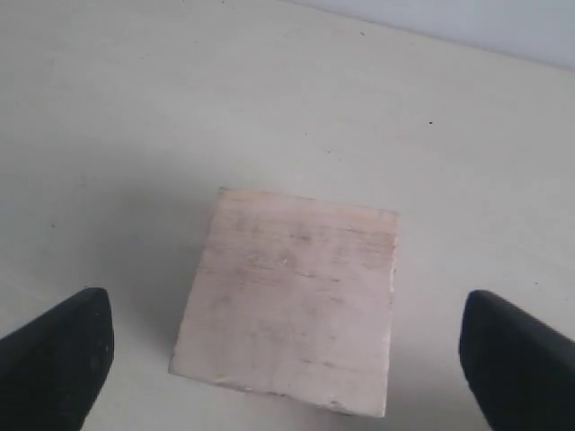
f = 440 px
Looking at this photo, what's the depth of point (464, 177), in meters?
The z-distance from the camera to point (464, 177) is 0.285 m.
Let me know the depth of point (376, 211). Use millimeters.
The z-distance from the camera to point (376, 211) is 175 mm.
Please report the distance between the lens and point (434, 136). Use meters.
Point (434, 136) lies at roughly 0.298 m from the camera.
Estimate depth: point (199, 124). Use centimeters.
From where the picture was taken, point (199, 124) is about 30.0 cm away.
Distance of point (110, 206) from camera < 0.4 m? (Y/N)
Y
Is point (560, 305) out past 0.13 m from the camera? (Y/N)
Y
